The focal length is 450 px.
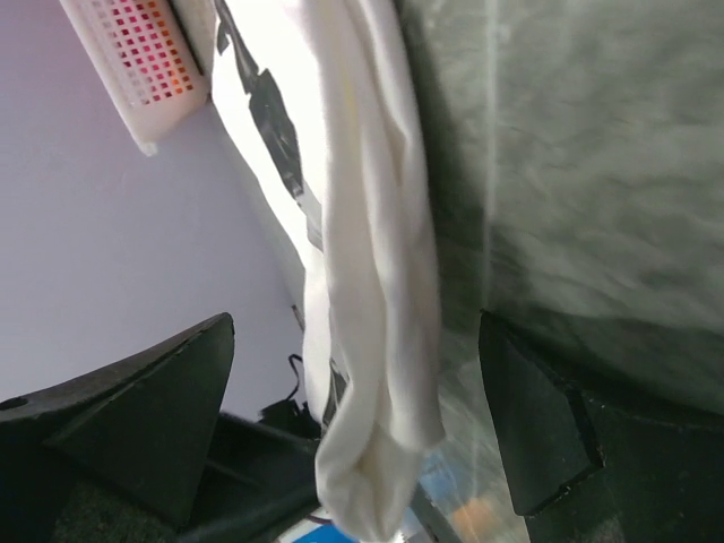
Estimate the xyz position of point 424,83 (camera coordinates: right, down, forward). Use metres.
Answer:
(0.015, -0.051, 0.122)

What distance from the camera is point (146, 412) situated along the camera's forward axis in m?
0.09

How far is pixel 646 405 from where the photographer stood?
75mm

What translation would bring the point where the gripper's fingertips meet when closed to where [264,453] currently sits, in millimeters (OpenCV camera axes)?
(-44, 66, 55)

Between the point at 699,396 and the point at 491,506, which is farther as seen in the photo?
the point at 491,506

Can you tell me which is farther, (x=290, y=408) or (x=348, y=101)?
(x=290, y=408)

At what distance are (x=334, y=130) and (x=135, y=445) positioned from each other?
88mm

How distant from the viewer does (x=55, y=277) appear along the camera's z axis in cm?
73.6

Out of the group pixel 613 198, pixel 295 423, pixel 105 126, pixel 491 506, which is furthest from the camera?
pixel 105 126

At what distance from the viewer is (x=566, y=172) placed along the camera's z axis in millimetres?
91

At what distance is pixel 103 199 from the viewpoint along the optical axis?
731mm

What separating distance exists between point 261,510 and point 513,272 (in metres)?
0.14

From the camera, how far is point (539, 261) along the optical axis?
0.11 m

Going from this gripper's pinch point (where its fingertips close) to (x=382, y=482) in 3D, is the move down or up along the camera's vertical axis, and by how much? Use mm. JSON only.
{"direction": "down", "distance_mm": 53}

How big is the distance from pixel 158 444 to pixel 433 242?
9.0 cm

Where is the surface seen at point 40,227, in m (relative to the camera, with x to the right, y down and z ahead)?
(-0.533, -0.066, 0.709)

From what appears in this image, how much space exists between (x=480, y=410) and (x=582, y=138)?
0.14 m

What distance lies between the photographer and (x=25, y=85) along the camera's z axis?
2.147ft

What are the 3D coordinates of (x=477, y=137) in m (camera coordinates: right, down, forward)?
(0.027, -0.033, 0.112)

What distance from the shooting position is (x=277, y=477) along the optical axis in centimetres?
18.9

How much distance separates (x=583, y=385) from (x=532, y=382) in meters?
0.02

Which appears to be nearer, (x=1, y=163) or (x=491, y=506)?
(x=491, y=506)

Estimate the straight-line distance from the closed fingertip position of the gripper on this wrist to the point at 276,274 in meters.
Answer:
0.75

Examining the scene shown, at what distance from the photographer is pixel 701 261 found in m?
0.07

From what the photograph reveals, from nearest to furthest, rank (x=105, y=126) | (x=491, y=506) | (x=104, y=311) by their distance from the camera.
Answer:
(x=491, y=506)
(x=105, y=126)
(x=104, y=311)

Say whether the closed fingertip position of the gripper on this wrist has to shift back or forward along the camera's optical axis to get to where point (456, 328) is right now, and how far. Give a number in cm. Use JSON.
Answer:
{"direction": "forward", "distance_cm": 3.1}

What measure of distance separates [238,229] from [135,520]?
2.535ft
